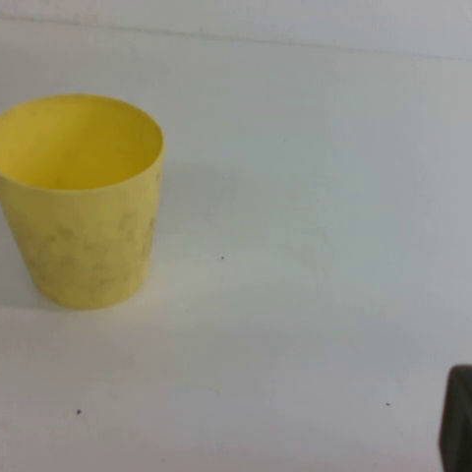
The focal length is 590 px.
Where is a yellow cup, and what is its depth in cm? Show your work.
Pixel: (73, 161)
Edges: (54, 96), (128, 296)
Size in pixels = √((128 − 54)² + (296 − 96)²) = 213 px
Real size ≈ 10.3 cm
Depth = focal length × real size ÷ size in pixels = 590 × 10.3 ÷ 213 = 28.5 cm
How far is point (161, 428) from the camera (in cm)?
25.9
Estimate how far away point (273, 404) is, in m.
0.27
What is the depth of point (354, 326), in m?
0.32
